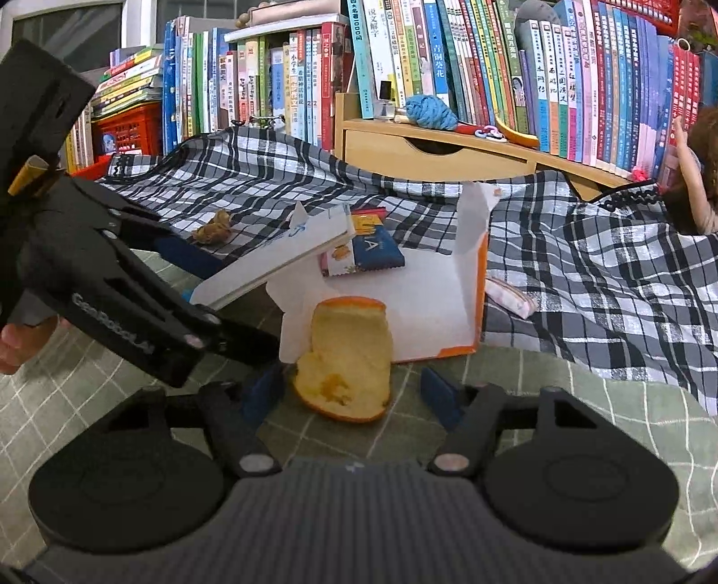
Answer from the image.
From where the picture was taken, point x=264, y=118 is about 46.1 cm away.
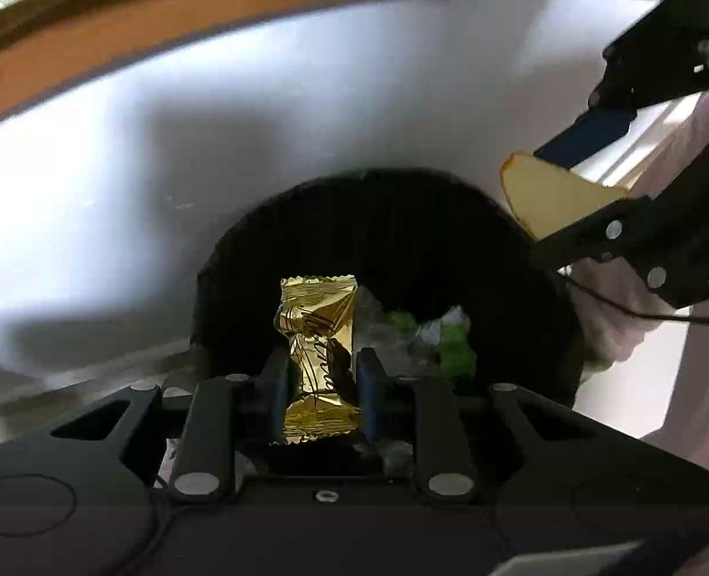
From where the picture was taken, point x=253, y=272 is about 34.4 cm away.
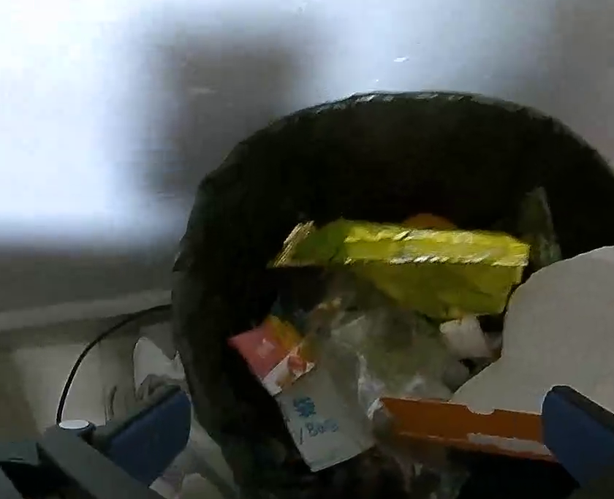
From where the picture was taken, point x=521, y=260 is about 21.5 cm away.
